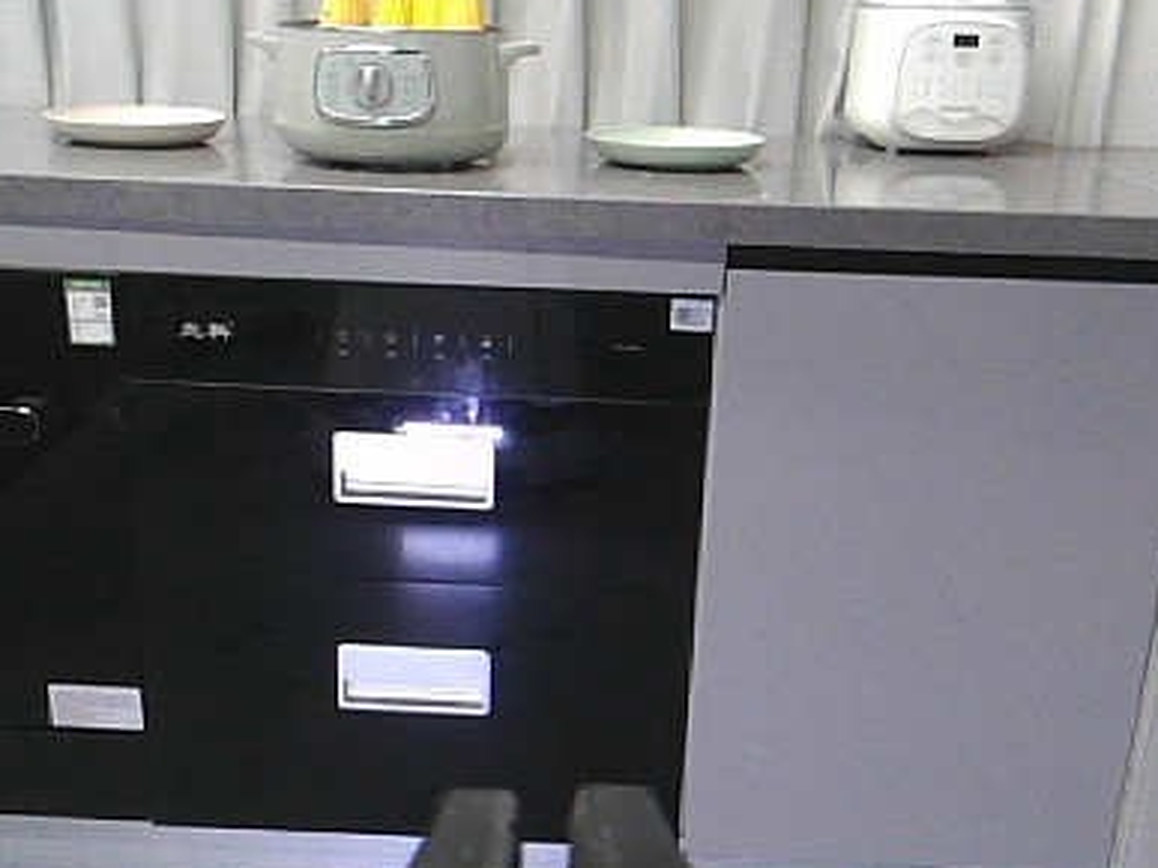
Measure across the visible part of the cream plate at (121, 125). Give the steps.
True span ≈ 17.4 cm
Opposite edges: (52, 125), (219, 125)
Apparent span = 219 − 52 = 167 px
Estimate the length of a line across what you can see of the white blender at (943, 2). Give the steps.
True span ≈ 18.6 cm
Opposite edges: (863, 0), (1027, 5)
Apparent span = √((1027 − 863)² + (5 − 0)²) = 164 px
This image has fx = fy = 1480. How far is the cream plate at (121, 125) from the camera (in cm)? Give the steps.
Depth = focal length × true span / apparent span = 1480 × 17.4 / 167 = 154.2 cm
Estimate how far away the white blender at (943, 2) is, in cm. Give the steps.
Depth = focal length × true span / apparent span = 1480 × 18.6 / 164 = 167.9 cm
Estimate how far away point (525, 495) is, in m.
1.500
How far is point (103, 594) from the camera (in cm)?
156.0
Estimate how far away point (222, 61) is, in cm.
197.2
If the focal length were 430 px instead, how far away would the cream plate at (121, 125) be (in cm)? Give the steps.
Depth = focal length × true span / apparent span = 430 × 17.4 / 167 = 44.8 cm
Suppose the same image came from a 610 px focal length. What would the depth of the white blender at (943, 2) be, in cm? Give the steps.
Depth = focal length × true span / apparent span = 610 × 18.6 / 164 = 69.2 cm
